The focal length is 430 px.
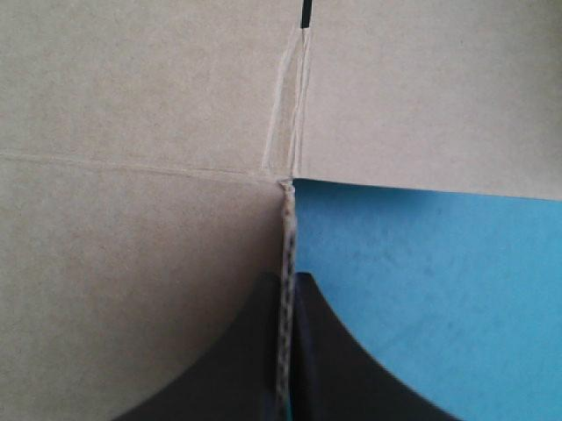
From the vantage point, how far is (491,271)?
22.0 cm

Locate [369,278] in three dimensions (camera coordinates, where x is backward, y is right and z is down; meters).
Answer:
(-0.214, 0.044, 0.044)

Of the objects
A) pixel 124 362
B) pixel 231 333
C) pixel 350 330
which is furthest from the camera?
pixel 350 330

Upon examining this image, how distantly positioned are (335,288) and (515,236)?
96 millimetres

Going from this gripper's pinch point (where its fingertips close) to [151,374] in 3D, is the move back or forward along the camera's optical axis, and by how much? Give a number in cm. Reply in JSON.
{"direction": "forward", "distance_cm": 4.9}

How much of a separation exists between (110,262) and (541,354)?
0.688 ft

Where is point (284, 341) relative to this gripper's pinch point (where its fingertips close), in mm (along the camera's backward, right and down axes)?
(17, 0, 5)

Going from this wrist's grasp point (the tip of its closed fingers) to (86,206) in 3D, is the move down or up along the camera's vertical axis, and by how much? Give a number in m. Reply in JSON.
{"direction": "up", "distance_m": 0.025}

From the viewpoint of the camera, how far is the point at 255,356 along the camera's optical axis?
0.08 meters

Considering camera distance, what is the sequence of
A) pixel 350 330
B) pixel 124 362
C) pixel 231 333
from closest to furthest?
pixel 231 333 < pixel 124 362 < pixel 350 330

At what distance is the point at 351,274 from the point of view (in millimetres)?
214

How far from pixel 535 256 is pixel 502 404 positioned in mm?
75

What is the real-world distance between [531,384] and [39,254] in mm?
236

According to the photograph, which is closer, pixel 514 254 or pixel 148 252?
pixel 148 252

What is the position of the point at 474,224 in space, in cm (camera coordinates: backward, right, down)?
(-22.1, 9.9, 1.8)

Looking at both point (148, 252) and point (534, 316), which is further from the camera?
point (534, 316)

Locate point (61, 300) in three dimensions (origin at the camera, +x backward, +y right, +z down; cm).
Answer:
(-17.4, -8.7, 4.4)

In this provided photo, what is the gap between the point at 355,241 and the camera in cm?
21.6

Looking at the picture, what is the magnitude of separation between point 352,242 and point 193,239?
81mm

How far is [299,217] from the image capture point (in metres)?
0.21

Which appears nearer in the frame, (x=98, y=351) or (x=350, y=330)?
(x=98, y=351)

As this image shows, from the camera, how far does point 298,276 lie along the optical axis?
0.377 feet

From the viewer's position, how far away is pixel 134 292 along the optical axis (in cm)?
17.4

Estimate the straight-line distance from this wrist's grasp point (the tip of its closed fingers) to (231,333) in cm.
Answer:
3.8

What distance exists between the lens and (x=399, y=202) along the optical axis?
21.9 cm

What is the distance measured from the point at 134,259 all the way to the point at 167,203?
2.6 cm

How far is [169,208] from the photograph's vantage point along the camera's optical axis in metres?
0.18
